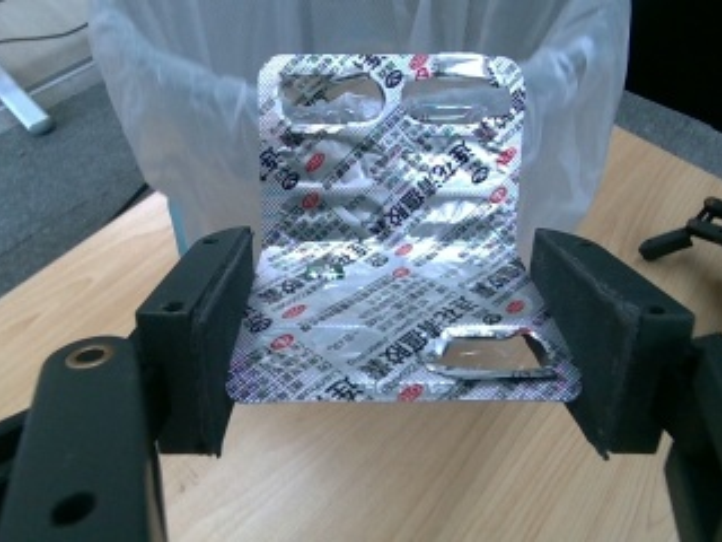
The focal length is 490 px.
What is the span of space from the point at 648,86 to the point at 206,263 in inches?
57.35

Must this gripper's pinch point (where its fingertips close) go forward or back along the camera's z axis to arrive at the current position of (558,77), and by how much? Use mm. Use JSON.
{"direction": "forward", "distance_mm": 57}

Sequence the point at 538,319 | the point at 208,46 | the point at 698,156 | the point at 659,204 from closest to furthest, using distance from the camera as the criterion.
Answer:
the point at 538,319
the point at 208,46
the point at 659,204
the point at 698,156

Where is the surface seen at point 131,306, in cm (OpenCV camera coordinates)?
(-19.7, 3.0, 42.0)

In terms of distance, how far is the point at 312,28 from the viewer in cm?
34.5

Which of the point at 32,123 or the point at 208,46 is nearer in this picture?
the point at 208,46

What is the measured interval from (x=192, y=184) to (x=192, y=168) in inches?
0.68

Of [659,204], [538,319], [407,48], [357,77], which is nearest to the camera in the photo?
[538,319]

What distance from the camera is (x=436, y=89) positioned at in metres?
0.122

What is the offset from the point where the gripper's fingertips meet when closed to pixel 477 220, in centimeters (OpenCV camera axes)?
(2.0, -1.5, 1.6)

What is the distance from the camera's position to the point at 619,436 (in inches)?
3.19

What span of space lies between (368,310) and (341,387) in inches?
0.76

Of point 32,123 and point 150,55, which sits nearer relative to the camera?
point 150,55

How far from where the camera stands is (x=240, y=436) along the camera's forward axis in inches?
14.34

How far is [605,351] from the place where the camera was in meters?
0.081

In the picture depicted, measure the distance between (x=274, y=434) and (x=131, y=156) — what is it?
1.223m

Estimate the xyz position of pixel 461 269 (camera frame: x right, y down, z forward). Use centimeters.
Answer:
(2.4, 0.0, 11.7)

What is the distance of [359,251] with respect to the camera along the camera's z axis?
12.5 cm

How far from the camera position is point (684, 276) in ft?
1.462

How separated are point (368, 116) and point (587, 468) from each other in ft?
1.115

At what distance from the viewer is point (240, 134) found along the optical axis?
0.165 metres

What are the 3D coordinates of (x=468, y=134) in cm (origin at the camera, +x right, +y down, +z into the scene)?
(2.7, -3.5, 12.5)

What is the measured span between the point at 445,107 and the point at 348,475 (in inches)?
11.71

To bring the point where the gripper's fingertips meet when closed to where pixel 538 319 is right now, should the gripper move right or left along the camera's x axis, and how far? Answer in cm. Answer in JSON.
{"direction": "right", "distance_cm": 2.6}

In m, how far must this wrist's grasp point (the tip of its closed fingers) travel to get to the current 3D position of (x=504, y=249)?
0.032

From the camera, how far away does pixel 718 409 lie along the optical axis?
6.3 cm

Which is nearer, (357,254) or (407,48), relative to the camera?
(357,254)
